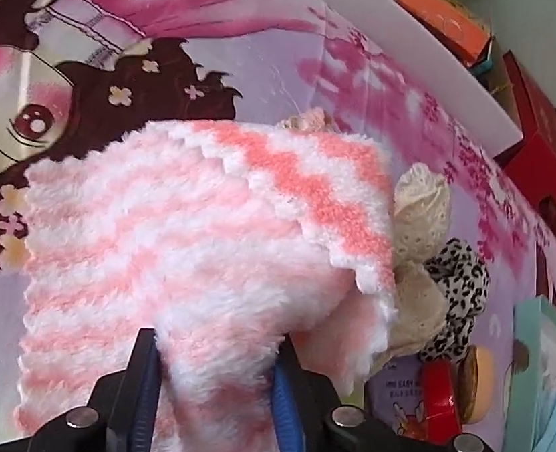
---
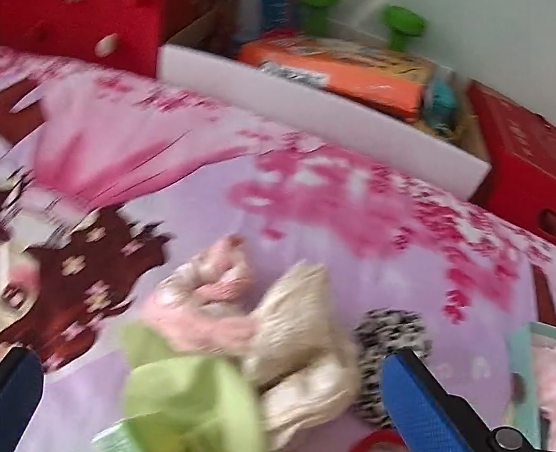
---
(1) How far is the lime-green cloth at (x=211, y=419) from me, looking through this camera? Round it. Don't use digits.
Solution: eight inches
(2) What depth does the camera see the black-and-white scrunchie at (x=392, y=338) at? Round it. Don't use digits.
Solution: ten inches
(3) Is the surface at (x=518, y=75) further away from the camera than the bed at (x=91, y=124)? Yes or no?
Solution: yes
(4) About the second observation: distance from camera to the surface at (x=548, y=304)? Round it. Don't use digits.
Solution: fourteen inches
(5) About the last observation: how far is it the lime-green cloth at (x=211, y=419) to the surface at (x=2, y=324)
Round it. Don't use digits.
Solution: six inches
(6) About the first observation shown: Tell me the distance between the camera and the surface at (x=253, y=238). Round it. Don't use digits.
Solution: five inches
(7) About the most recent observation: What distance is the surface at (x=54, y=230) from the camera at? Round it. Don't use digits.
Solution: ten inches
